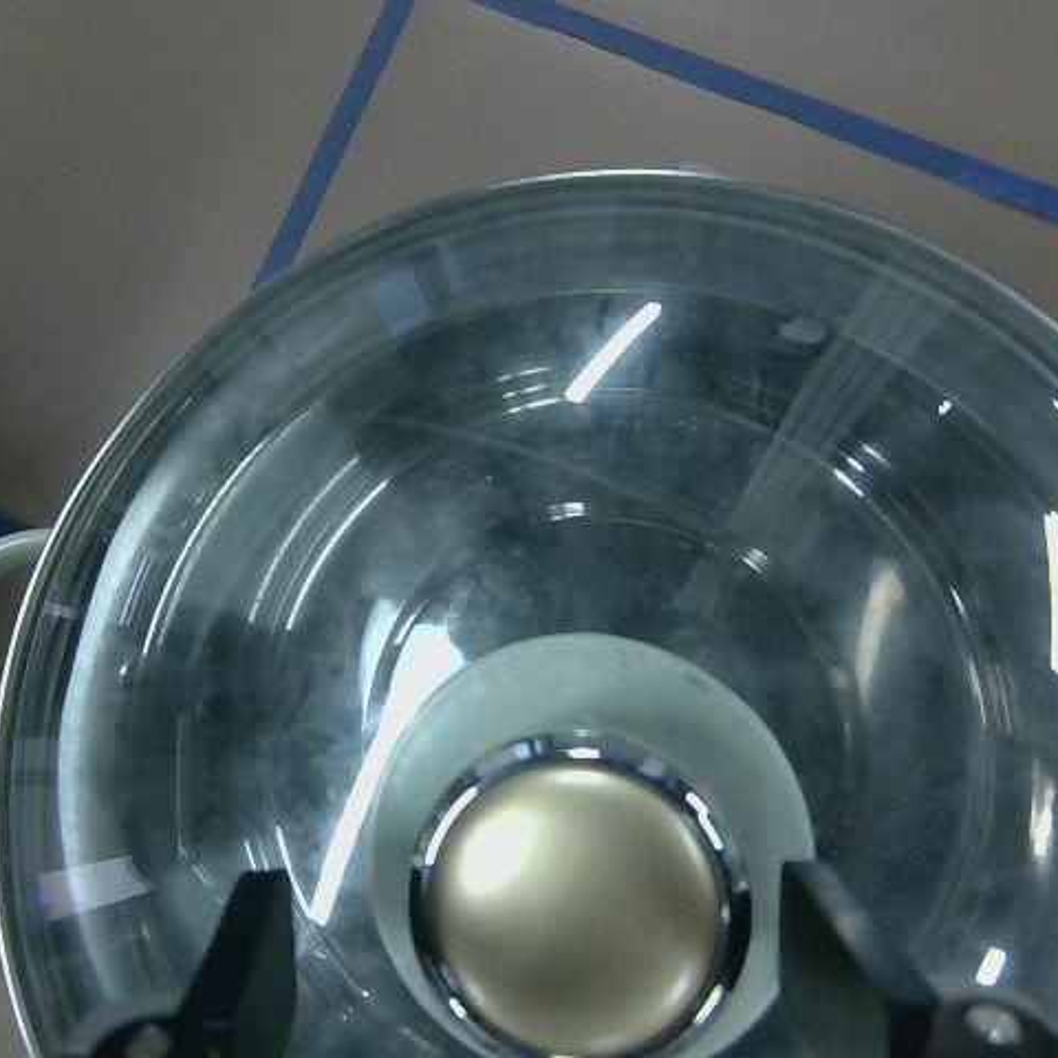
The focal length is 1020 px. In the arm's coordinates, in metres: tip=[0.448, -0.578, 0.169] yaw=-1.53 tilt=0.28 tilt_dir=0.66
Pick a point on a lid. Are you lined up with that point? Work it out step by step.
Lid: at (702, 435)
Where the gripper would land: (532, 905)
Offset right in the picture ≈ 0.036 m
Offset up in the picture ≈ 0.093 m
Picture right, in the arm's axes = (cos(yaw), sin(yaw)) = (cos(-1.53), sin(-1.53)) = (0.041, -0.999)
Picture up, in the arm's axes = (-sin(yaw), cos(yaw)) = (0.999, 0.041)
Move = offset right · picture right + offset up · picture up = 0.036 · (0.041, -0.999) + 0.093 · (0.999, 0.041) = (0.094, -0.032) m
Goal = tip + move = (0.448, -0.578) + (0.094, -0.032) = (0.542, -0.610) m
Distance to move = √(0.094² + (-0.032)²) = 0.099 m
Lined up (within 0.02 m)? 0.099 ≥ 0.02, so no
